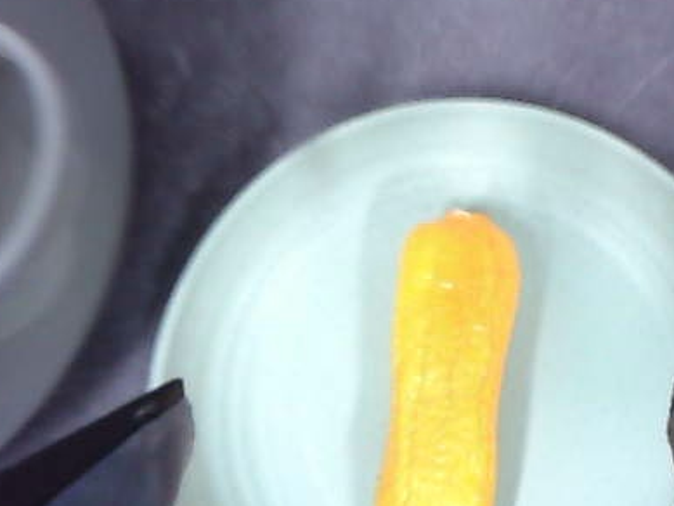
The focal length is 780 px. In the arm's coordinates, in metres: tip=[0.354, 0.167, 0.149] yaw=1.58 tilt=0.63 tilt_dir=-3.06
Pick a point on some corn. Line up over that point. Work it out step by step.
Corn: pixel (447, 408)
Where the gripper would land: (444, 422)
Gap right in the picture: about 0.001 m
Gap up in the picture: about 0.004 m
Picture right, in the arm's axes = (cos(yaw), sin(yaw)) = (cos(1.58), sin(1.58)) = (-0.009, 1.000)
Picture up, in the arm's axes = (-sin(yaw), cos(yaw)) = (-1.000, -0.009)
Move = gap right * picture right + gap up * picture up = 0.001 * (-0.009, 1.000) + 0.004 * (-1.000, -0.009) = (-0.004, 0.001) m
Target = tip + move = (0.354, 0.167) + (-0.004, 0.001) = (0.350, 0.168) m
Length of the move = sqrt((-0.004)^2 + 0.001^2) = 0.004 m
Lined up already (within 0.02 m)? 0.004 < 0.02, so yes
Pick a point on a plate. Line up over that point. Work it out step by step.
Plate: pixel (641, 288)
Where the gripper would land: (444, 422)
Gap right in the picture: about 0.065 m
Gap up in the picture: about 0.046 m
Picture right, in the arm's axes = (cos(yaw), sin(yaw)) = (cos(1.58), sin(1.58)) = (-0.009, 1.000)
Picture up, in the arm's axes = (-sin(yaw), cos(yaw)) = (-1.000, -0.009)
Move = gap right * picture right + gap up * picture up = 0.065 * (-0.009, 1.000) + 0.046 * (-1.000, -0.009) = (-0.047, 0.065) m
Target = tip + move = (0.354, 0.167) + (-0.047, 0.065) = (0.307, 0.232) m
Length of the move = sqrt((-0.047)^2 + 0.065^2) = 0.080 m
Lined up already (within 0.02 m)? 0.080 >= 0.02, so no
